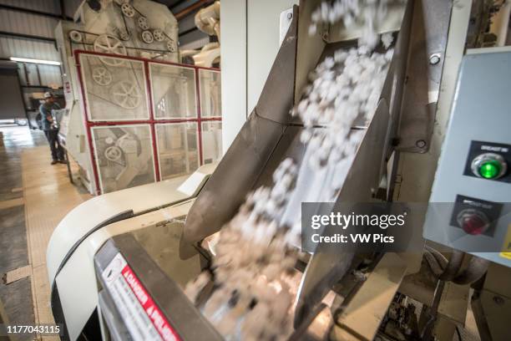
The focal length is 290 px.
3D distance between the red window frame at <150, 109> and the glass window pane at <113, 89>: 1.8 feet.
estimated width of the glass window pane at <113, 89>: 3.3 feet.
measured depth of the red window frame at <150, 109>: 14.1 feet.
